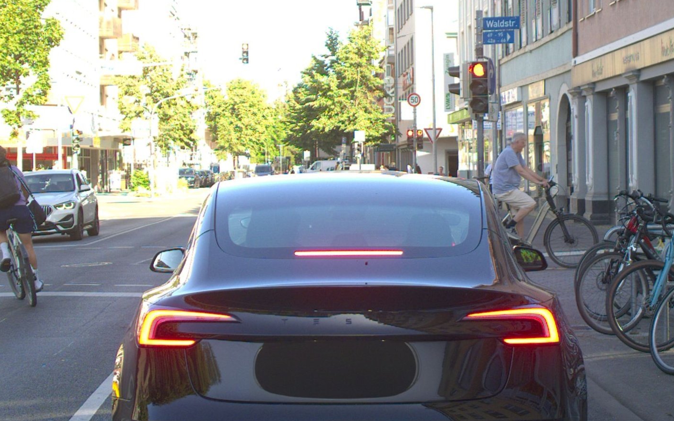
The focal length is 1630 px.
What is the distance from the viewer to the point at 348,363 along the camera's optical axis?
576 cm

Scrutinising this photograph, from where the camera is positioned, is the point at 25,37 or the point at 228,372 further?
the point at 25,37

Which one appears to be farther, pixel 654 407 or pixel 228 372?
pixel 654 407

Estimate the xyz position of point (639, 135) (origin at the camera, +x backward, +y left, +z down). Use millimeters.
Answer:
(-35033, -6488, -1600)

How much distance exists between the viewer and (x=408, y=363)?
5.74 metres

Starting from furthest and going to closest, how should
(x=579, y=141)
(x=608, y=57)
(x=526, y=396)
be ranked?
(x=579, y=141), (x=608, y=57), (x=526, y=396)

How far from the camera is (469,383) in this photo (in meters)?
5.75

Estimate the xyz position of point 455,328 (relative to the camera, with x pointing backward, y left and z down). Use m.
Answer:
(-5.71, -0.41, 0.41)

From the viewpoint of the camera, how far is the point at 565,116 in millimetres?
43829

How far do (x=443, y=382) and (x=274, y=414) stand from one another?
1.97ft

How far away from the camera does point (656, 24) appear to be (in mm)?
32005

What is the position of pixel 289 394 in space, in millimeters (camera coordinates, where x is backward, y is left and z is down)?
(-5714, 165, 636)

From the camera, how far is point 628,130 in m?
37.2

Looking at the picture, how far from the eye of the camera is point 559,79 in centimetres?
4475

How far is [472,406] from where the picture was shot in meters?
5.92

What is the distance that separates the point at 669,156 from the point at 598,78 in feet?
19.7

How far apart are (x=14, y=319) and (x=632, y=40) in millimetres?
20557

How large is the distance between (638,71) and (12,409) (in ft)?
81.0

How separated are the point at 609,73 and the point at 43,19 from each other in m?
21.7

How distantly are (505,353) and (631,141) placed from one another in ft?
105

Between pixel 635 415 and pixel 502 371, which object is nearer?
pixel 502 371

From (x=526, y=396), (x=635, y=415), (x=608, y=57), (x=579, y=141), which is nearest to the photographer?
(x=526, y=396)

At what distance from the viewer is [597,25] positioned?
38.5 metres
